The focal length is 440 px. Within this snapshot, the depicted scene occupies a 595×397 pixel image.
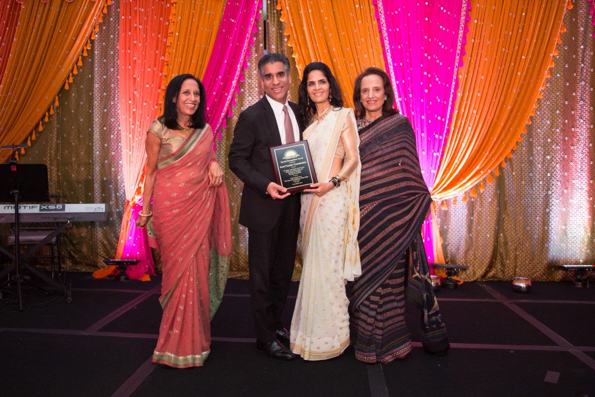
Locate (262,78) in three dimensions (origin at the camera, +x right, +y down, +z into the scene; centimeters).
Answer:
(-20, -68, 251)

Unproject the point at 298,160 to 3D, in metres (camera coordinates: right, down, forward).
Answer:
(0.00, -0.20, 2.28)

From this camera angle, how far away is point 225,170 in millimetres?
4688

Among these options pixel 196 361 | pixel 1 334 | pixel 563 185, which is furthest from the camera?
pixel 563 185

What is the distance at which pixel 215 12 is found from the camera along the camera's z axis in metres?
4.57

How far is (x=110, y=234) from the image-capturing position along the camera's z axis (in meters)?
4.88

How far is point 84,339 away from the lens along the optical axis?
9.21ft

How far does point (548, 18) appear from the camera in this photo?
428 cm

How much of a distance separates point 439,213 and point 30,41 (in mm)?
4773

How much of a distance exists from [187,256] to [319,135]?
994mm

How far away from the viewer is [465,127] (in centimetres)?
439

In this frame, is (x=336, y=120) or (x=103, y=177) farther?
(x=103, y=177)

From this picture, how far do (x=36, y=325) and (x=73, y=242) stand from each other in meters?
2.02

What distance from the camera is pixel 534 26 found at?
4301 mm

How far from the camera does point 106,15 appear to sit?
15.9 ft

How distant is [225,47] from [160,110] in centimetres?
94

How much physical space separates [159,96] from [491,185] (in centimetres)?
359

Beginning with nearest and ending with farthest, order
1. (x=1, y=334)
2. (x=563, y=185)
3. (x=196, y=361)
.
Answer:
(x=196, y=361), (x=1, y=334), (x=563, y=185)

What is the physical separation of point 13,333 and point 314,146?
235 centimetres

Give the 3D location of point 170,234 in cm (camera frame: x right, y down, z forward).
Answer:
(-71, 20, 244)

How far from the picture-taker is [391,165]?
8.13 ft

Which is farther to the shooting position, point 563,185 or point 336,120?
point 563,185

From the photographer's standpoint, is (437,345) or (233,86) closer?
(437,345)
